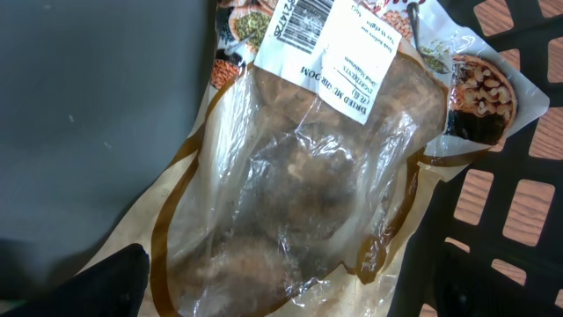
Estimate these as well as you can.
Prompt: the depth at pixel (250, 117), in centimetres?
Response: ~10.5 cm

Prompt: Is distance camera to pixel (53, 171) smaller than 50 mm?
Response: nope

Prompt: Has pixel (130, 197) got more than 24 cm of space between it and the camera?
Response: nope

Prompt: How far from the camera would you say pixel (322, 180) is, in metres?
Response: ~0.109 m

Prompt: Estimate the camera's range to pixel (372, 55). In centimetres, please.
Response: ~10.5 cm

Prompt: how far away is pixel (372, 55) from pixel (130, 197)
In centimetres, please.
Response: ~11.0 cm

